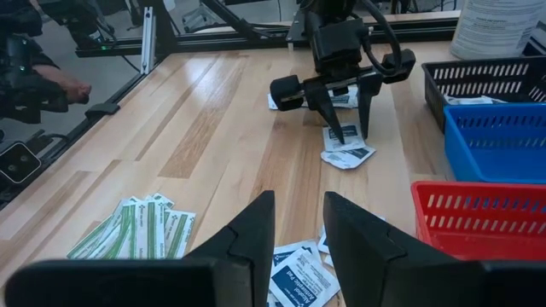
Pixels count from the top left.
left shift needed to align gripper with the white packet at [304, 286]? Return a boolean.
False
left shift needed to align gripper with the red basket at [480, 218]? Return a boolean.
False
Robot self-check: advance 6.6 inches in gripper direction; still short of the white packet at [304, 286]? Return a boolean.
False
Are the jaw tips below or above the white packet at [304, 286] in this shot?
Above
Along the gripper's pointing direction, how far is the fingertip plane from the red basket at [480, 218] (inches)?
4.1 inches
